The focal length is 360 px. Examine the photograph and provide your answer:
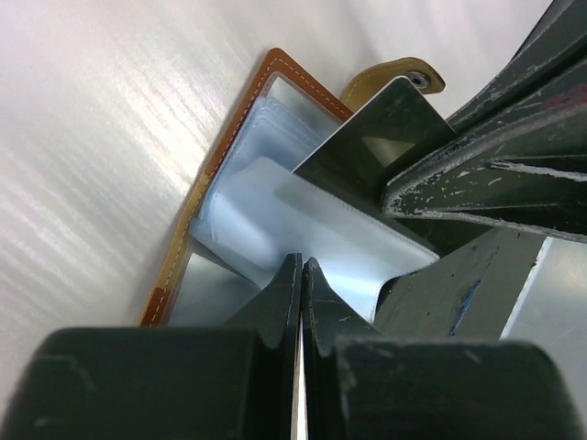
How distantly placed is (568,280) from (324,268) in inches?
11.58

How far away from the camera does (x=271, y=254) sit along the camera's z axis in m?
0.143

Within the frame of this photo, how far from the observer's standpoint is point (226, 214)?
133 millimetres

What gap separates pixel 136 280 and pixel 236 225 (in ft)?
0.129

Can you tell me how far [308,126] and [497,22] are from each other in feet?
0.586

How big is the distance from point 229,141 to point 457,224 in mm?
93

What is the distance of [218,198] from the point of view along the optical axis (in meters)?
0.132

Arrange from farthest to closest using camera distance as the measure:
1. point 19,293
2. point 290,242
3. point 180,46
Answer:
1. point 290,242
2. point 180,46
3. point 19,293

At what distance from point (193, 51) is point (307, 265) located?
0.087m

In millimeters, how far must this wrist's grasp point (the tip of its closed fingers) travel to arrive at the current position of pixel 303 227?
17

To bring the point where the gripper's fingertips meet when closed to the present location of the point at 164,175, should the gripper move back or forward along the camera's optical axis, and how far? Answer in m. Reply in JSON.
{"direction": "back", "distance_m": 0.025}

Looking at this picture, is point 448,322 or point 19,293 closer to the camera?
point 19,293

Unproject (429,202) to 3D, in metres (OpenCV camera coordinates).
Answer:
(0.044, -0.006, 0.119)

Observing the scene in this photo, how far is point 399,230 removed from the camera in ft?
0.459

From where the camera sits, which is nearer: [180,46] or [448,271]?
[180,46]

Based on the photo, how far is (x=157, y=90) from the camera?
0.121 m

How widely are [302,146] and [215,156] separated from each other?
37 mm

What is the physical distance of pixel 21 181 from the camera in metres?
0.102

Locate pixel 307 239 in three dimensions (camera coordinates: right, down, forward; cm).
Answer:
(0.4, 0.8, 14.7)

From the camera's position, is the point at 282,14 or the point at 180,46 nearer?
the point at 180,46

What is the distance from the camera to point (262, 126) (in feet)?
0.462

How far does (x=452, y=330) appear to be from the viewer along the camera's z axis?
0.734 ft

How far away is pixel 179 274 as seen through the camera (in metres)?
0.128

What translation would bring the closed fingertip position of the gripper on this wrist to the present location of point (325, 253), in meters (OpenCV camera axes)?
(0.010, -0.005, 0.002)

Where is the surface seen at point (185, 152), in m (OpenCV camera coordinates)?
(-0.040, -0.024, 0.128)

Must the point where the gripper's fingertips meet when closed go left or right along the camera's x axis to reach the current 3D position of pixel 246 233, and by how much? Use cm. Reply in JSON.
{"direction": "left", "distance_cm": 2.1}

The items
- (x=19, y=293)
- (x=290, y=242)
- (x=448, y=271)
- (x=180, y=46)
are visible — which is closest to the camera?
(x=19, y=293)
